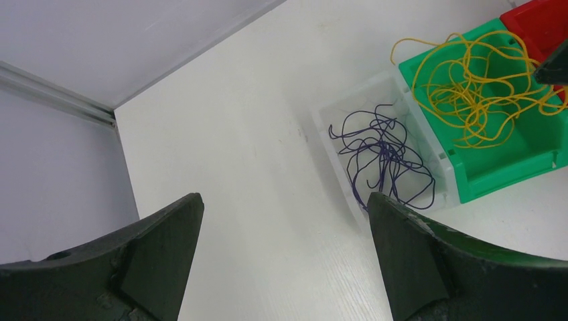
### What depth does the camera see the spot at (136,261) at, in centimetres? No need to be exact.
The depth is 8cm.

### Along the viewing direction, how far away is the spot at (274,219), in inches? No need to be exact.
That's 17in.

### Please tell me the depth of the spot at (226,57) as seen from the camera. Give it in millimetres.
The depth is 535mm.

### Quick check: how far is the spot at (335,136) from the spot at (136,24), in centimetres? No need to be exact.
Around 38cm.

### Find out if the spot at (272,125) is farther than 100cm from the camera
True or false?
False

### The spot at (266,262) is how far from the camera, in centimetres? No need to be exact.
About 43cm.

